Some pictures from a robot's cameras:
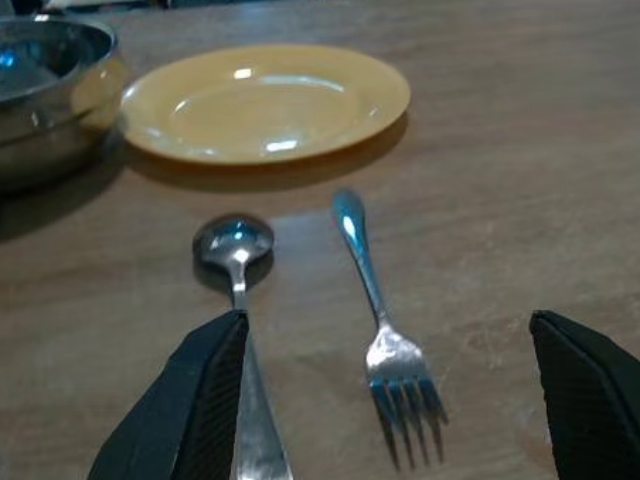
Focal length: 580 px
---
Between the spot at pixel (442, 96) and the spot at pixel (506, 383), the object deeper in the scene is the spot at pixel (442, 96).
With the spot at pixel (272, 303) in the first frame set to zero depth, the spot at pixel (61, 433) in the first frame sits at -4.7 cm.
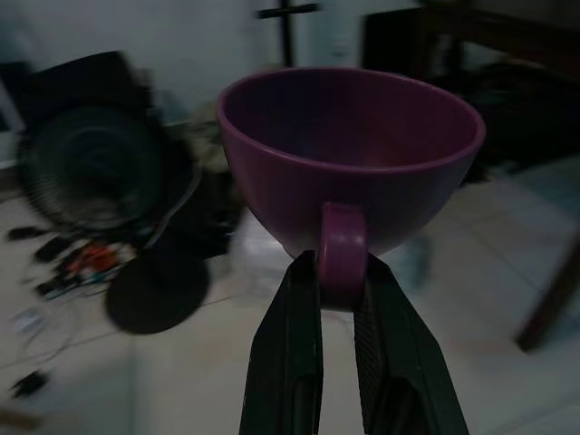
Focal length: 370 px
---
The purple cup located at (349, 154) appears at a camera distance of 17.2 cm.
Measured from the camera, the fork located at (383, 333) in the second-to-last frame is 23.9 cm away.
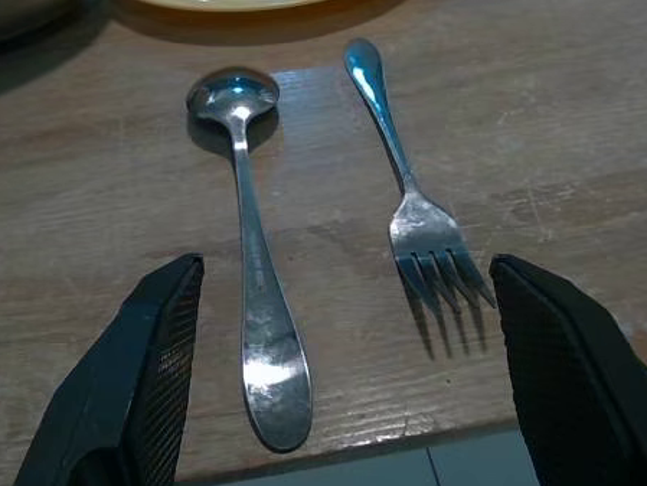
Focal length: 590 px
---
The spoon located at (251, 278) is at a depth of 19.5 cm.
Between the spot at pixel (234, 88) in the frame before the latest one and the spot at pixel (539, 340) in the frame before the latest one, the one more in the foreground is the spot at pixel (234, 88) in the frame before the latest one.
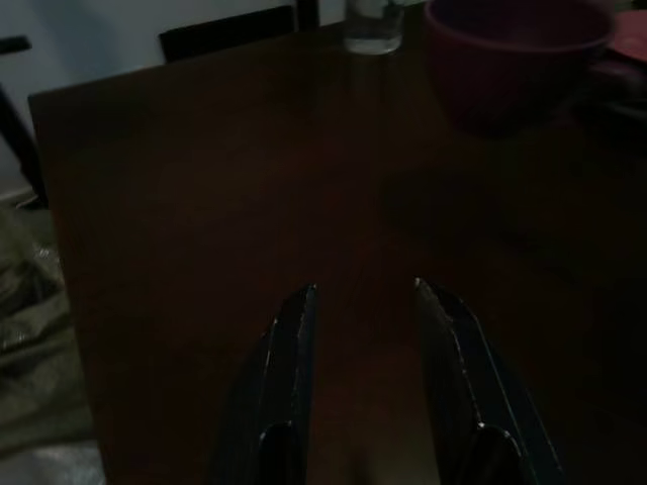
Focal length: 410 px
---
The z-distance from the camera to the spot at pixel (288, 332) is 8.4 cm.
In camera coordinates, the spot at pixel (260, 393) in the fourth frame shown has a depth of 7.0 cm.
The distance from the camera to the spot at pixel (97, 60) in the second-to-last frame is 29.1 cm.
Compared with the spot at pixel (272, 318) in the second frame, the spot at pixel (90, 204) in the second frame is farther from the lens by 75.3 cm.
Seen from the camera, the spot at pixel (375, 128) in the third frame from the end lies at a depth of 16.2 cm.
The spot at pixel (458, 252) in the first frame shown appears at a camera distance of 28.5 cm.
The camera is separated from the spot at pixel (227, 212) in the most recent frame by 31.6 cm.
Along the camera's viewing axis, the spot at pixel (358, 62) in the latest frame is 49.0 cm out.
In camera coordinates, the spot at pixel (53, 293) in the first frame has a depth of 27.2 cm.
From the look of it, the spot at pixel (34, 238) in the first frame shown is 30.8 cm from the camera.
